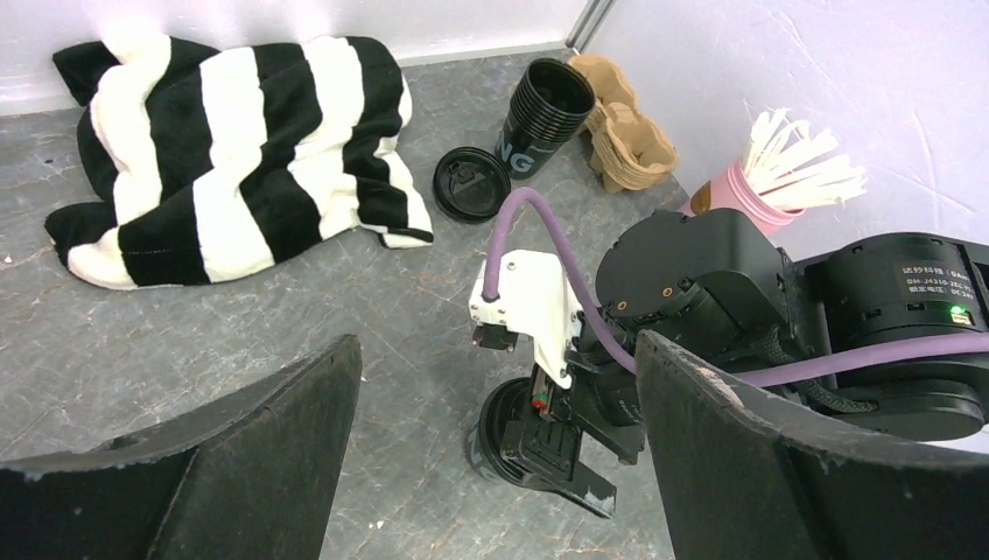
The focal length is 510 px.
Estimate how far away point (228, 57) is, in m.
0.53
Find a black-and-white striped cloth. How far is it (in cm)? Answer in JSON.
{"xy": [242, 162], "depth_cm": 45.7}
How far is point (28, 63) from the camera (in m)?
0.47
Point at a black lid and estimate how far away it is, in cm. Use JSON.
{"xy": [471, 183], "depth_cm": 60.8}
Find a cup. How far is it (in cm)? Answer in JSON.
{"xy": [530, 145], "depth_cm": 60.4}
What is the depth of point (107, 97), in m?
0.45
